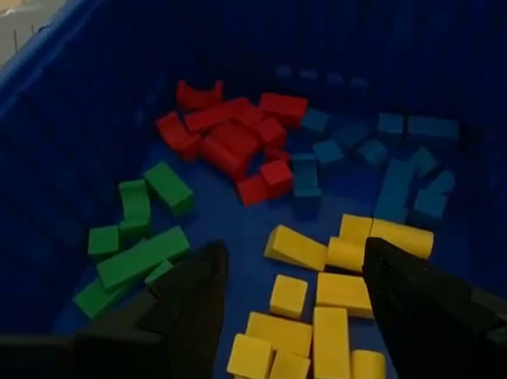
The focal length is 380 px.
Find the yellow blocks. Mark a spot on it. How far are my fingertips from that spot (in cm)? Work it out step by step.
Where the fingertips would meet: at (299, 254), depth ≈ 11.0 cm
Yellow blocks: at (319, 318), depth ≈ 33.7 cm
Ahead = object depth - fingertip depth = 33.7 - 11.0 = 22.7 cm
Right of the fingertips ≈ 3.9 cm
Down from the fingertips ≈ 9.8 cm
Straight-line distance = √(ahead² + right² + down²) = √(22.7² + 3.9² + 9.8²) = 25.0 cm
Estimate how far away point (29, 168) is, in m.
0.304
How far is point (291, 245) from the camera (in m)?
0.392
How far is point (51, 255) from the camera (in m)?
0.349
